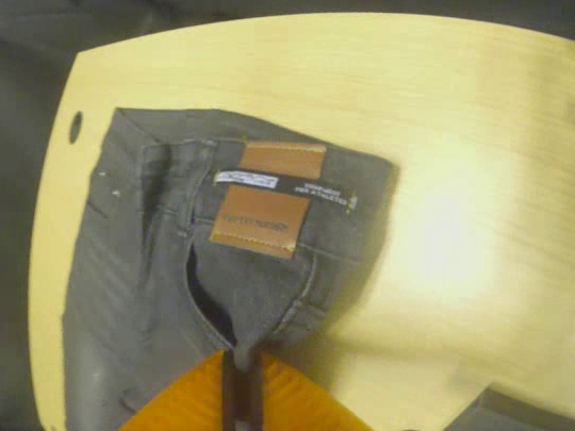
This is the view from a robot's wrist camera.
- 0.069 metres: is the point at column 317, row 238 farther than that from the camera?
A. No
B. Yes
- B
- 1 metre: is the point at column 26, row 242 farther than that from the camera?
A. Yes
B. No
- B
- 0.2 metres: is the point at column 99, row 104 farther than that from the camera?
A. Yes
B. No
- A
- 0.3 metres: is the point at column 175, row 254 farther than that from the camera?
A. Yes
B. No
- B
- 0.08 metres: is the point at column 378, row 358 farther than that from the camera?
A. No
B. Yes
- B
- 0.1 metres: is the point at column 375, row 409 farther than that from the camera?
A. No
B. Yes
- B
